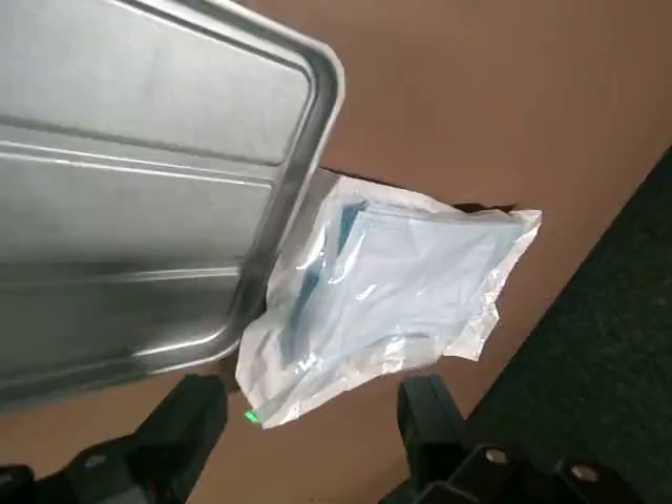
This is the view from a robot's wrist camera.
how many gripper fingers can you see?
Two gripper fingers are visible.
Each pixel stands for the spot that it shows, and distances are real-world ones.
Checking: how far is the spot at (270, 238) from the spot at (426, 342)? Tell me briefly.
About 159 millimeters, straight-line.
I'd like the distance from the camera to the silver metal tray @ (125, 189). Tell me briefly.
Close to 125 millimeters.
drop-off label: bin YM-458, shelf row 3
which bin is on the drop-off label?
Bin YM-458
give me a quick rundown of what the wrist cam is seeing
A shiny silver tray with raised ridges sits at the upper left on a brown surface, next to a clear plastic packet holding something folded and pale blue. Two black gripper fingers show along the bottom edge. There's a dark green area at the lower right, past the edge of the brown surface.
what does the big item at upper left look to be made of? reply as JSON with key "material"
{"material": "metal"}
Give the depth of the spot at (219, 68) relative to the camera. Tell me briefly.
Roughly 122 millimeters.
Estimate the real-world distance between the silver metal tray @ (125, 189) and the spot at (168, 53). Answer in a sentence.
The distance is about 43 millimeters.
